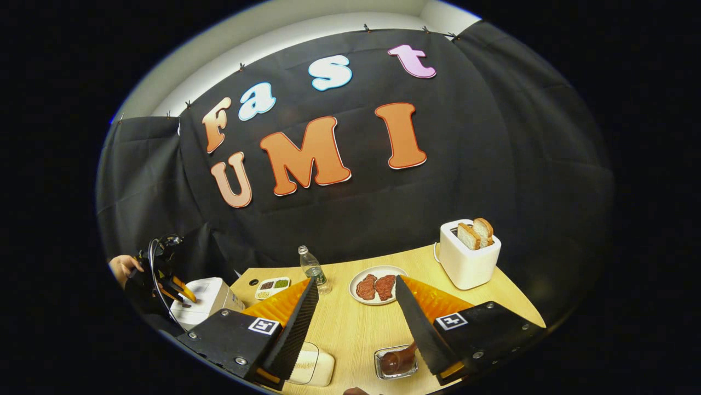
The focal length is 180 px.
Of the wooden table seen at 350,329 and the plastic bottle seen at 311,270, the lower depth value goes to the wooden table.
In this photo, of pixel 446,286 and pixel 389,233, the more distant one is pixel 389,233.
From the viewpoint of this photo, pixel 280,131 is 686 millimetres away.
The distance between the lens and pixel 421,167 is 669 millimetres.
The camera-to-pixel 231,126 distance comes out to 692 millimetres.
